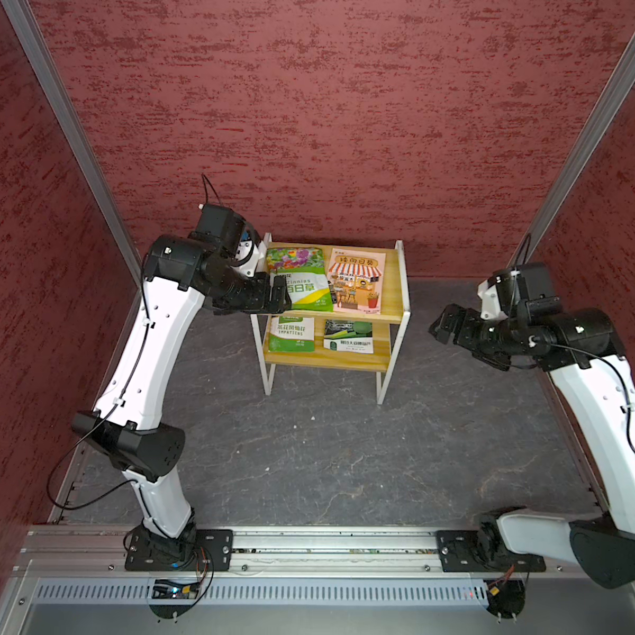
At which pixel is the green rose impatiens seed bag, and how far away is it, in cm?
(289, 333), 89.2 cm
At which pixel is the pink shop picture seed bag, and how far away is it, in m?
(357, 274), 0.775 m
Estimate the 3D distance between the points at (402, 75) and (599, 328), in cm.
64.6
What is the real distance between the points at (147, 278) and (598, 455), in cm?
56.7
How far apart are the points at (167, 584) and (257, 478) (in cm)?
25.0
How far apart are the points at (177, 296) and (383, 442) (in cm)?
63.8
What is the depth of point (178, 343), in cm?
49.2
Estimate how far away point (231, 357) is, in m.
1.044
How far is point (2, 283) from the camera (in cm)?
70.6
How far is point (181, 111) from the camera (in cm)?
86.5
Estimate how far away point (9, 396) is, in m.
0.721
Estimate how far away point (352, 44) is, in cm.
76.0
